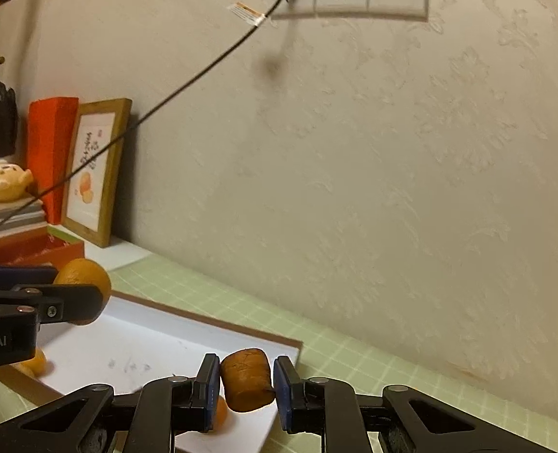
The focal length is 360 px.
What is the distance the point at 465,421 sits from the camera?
6.6 cm

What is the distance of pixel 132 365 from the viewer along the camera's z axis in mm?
388

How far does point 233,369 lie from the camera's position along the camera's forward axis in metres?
0.123

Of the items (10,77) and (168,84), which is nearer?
(168,84)

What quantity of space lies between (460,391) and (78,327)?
54.9 cm

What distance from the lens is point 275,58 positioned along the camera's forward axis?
55.5cm

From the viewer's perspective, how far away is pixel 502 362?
42.2cm

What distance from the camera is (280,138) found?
577 mm

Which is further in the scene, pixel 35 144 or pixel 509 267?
pixel 35 144

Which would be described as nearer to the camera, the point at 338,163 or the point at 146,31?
the point at 338,163

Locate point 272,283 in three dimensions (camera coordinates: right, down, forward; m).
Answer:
(-0.011, 0.099, 0.626)

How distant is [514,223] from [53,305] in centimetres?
49.3

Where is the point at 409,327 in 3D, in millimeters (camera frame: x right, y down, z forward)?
(197, 146, 501)

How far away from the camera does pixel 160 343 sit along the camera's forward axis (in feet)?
1.464

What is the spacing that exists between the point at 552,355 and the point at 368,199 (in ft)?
1.187

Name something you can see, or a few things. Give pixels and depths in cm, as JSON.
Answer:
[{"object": "small brown-orange fruit", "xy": [246, 379], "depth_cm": 11.8}, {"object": "plush toy", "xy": [2, 181], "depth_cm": 80.0}, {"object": "orange", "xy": [84, 276], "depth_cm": 17.4}, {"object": "green checked mat", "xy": [369, 373], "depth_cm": 44.4}]

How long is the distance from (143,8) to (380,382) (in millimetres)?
897

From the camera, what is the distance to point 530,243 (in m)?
0.392
